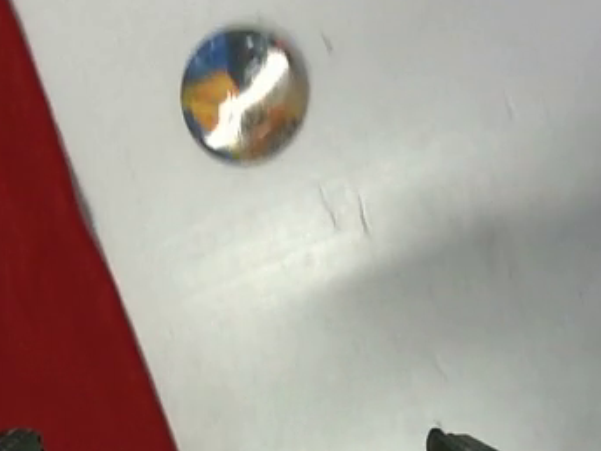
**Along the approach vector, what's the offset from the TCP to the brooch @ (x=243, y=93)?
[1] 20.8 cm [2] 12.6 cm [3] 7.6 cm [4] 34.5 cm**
2

